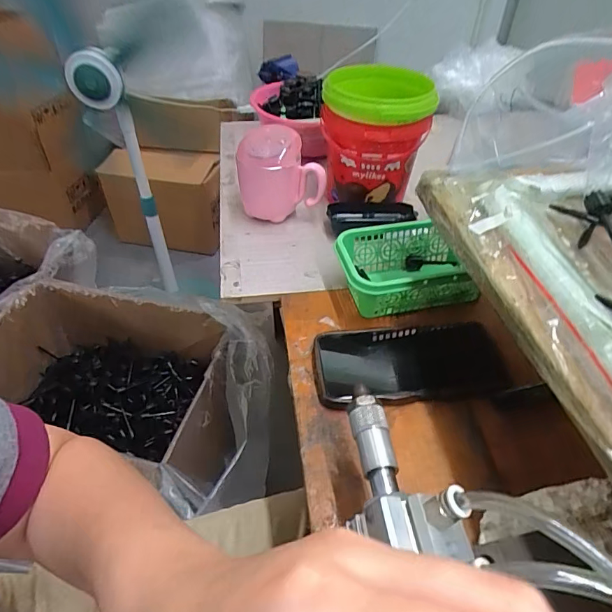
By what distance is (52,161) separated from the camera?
159.4 cm

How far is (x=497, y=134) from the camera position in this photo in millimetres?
547

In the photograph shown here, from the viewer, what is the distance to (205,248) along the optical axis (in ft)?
5.518

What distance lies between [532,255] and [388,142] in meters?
0.269

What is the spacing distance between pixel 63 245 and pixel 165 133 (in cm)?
36.9

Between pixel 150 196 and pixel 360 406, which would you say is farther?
pixel 150 196

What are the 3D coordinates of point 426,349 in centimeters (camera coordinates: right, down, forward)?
(11.4, 4.1, 40.5)

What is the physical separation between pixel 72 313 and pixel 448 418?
2.621ft

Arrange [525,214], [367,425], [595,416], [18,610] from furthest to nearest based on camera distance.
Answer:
[18,610] > [525,214] > [367,425] > [595,416]

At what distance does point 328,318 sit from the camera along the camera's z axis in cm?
43.6

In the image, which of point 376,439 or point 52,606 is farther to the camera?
point 52,606

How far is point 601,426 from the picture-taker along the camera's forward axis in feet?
0.647

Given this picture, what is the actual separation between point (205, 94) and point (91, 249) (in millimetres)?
804

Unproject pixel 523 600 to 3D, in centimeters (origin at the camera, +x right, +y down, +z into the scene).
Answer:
(5.0, 6.7, 9.8)

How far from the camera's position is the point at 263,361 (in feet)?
2.319

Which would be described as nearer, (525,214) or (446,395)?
(525,214)

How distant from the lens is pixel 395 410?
36.1cm

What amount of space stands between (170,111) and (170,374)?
23.80 inches

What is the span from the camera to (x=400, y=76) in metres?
0.548

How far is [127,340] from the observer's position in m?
0.922

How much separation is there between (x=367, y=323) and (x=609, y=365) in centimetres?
23.2

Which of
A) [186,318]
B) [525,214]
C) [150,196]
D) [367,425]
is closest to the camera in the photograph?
[367,425]

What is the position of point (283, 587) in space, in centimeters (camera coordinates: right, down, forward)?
(-0.5, 6.7, 10.3)
